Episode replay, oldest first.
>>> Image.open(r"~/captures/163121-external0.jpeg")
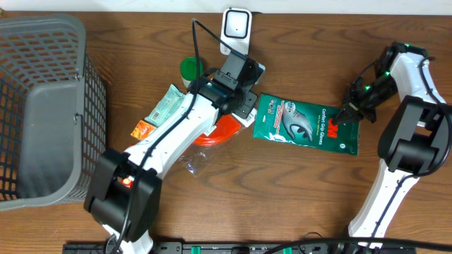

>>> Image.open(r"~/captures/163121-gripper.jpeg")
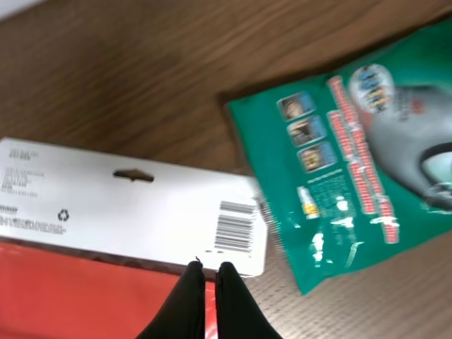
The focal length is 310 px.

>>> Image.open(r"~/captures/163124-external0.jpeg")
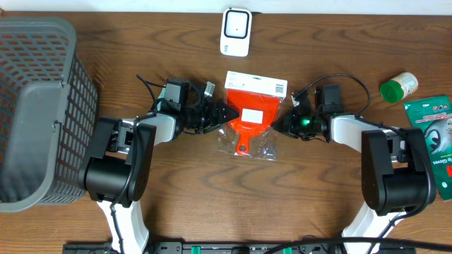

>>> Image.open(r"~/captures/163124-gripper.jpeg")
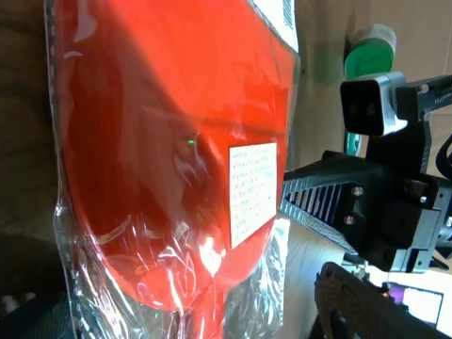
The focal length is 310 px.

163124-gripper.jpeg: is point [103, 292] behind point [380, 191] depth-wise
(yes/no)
No.
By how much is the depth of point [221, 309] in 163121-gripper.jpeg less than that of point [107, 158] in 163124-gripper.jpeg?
0.9 inches.
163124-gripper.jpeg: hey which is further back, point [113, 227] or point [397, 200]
Point [397, 200].
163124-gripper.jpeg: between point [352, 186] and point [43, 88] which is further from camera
Point [352, 186].
